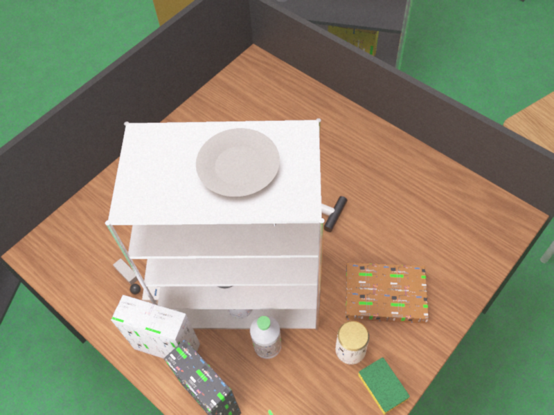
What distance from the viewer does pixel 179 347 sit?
4.124 ft

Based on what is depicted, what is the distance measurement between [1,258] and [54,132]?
1.316ft

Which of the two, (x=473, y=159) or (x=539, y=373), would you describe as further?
(x=539, y=373)

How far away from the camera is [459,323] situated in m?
1.481

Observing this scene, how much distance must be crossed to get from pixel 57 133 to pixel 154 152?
1.830ft

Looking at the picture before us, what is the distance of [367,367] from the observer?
1.407 metres

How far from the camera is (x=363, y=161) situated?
175.3 cm

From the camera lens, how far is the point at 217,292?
1.400 metres

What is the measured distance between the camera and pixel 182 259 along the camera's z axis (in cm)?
129.9

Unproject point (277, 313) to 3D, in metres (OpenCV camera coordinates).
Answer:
(0.001, 0.272, 1.507)

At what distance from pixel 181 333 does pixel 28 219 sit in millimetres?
634

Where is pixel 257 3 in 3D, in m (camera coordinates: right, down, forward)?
(-0.062, -0.646, 1.857)

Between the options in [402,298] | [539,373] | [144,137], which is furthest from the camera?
[539,373]

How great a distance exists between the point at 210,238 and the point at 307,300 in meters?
0.331

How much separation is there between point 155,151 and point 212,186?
0.495ft

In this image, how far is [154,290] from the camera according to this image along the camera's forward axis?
4.994 ft

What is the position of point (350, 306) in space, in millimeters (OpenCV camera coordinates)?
(184, 249, 1483)

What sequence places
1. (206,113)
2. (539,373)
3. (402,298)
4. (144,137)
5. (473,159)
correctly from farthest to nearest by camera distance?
(539,373)
(206,113)
(473,159)
(402,298)
(144,137)

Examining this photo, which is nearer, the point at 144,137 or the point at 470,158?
the point at 144,137

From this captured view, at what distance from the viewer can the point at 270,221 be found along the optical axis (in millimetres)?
1030

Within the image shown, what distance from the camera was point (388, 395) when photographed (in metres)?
1.371

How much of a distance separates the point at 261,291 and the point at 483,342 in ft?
3.845

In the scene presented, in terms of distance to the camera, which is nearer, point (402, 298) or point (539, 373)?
point (402, 298)
